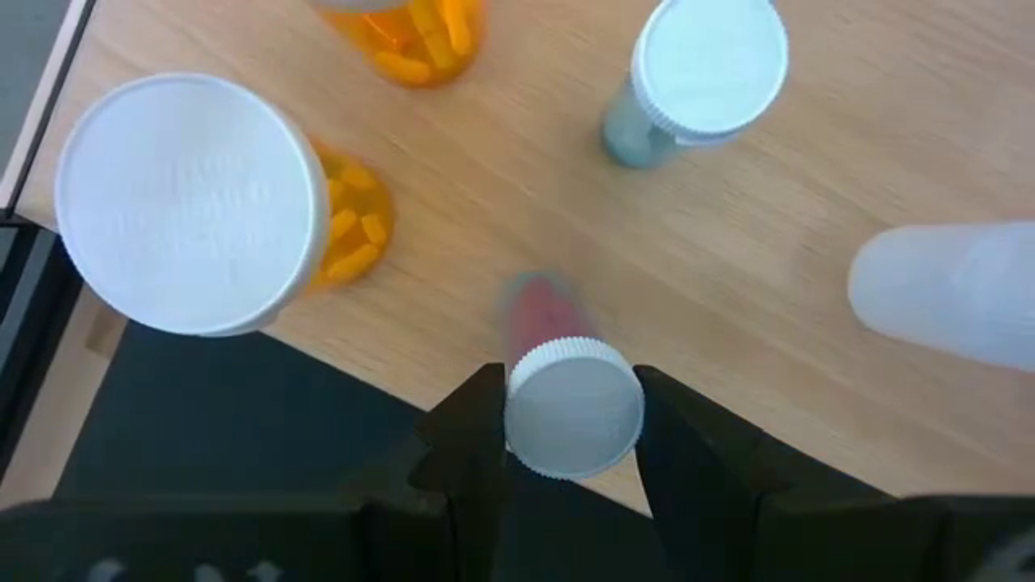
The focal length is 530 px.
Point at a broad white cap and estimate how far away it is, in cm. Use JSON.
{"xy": [191, 204], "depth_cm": 8.7}
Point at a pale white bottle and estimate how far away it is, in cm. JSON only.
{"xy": [948, 299], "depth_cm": 11.7}
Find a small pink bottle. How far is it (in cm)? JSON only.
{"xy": [557, 380], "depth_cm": 9.2}
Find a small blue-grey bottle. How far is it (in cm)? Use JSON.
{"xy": [696, 73], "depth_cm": 8.9}
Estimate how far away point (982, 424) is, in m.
0.158
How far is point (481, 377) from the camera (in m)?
0.099
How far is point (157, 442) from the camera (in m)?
0.201
